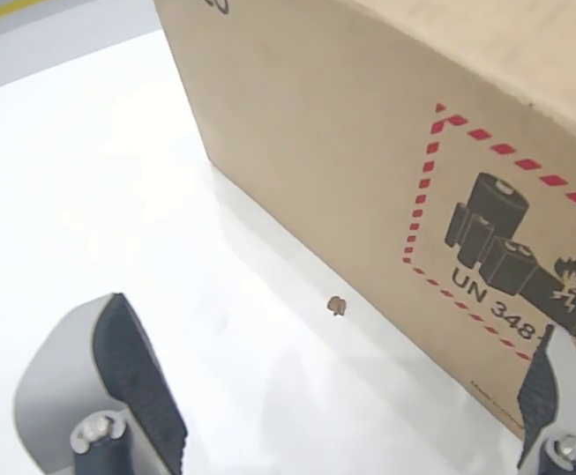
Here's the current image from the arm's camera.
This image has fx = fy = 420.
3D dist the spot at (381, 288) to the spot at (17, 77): 68.7 inches
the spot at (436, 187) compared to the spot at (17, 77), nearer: the spot at (436, 187)
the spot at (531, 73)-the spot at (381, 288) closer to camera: the spot at (531, 73)
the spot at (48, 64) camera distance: 63.0 inches
